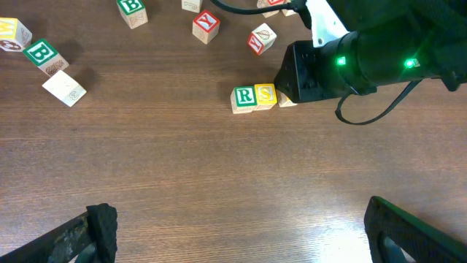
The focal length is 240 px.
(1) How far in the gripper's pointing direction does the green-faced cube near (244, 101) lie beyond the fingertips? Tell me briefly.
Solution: 25.0 centimetres ahead.
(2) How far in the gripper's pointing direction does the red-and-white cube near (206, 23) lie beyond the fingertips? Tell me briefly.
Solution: 32.0 centimetres ahead.
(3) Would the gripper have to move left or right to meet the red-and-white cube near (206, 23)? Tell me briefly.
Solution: From what I can see, left.
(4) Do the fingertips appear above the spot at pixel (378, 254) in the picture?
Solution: Yes.
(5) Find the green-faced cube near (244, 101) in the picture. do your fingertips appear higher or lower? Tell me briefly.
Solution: The fingertips are lower in the picture.
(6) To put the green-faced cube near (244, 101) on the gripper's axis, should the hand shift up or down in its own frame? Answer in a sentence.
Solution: Shift down.
